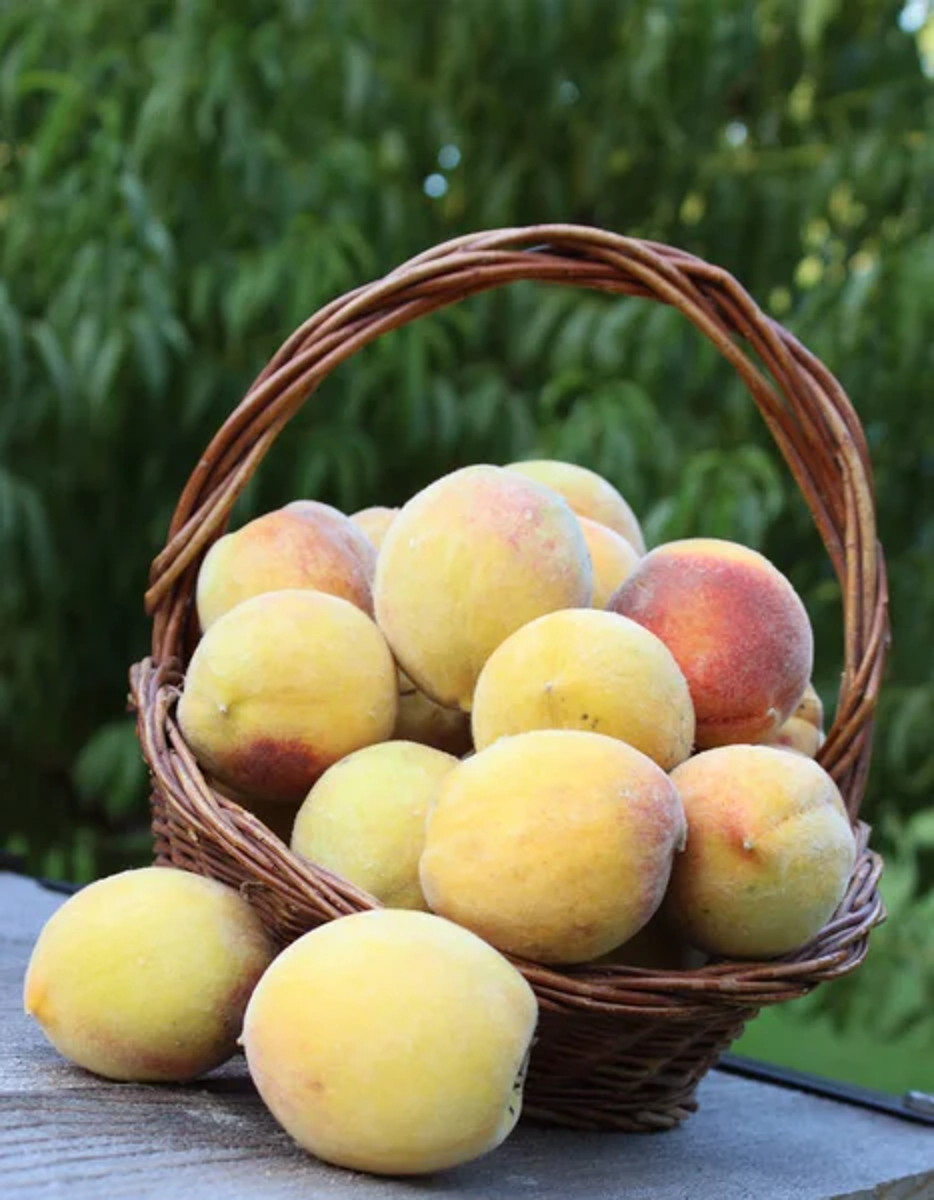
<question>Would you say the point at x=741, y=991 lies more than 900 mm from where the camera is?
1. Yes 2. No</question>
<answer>2</answer>
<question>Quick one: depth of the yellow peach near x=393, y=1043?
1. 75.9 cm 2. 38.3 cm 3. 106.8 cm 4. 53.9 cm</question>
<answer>4</answer>
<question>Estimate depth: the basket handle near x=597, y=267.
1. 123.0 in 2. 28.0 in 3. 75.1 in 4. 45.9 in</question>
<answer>2</answer>
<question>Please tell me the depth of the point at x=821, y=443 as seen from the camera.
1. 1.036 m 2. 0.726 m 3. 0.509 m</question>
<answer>2</answer>
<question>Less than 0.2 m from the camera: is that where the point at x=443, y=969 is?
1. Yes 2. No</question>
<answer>2</answer>
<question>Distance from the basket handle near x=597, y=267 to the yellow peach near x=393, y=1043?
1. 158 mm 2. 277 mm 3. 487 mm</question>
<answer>2</answer>
